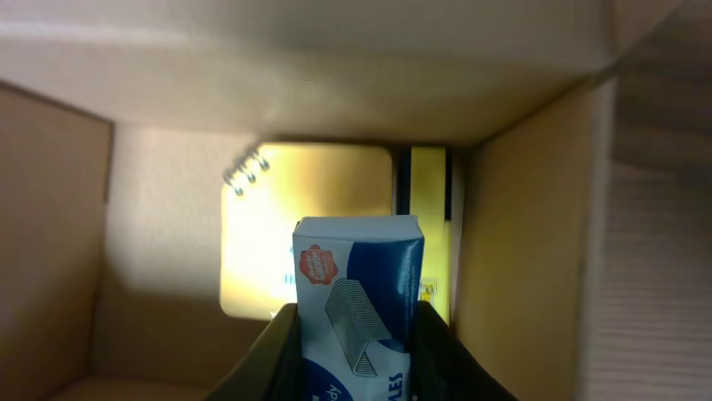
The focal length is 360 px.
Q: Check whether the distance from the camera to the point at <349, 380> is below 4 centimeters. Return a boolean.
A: false
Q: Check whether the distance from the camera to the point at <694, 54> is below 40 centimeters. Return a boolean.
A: true
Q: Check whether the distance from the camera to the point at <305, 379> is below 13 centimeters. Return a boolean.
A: true
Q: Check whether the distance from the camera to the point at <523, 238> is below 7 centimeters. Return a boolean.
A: false
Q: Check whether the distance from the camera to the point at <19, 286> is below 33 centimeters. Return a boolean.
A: true
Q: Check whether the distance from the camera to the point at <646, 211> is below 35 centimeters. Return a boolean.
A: true
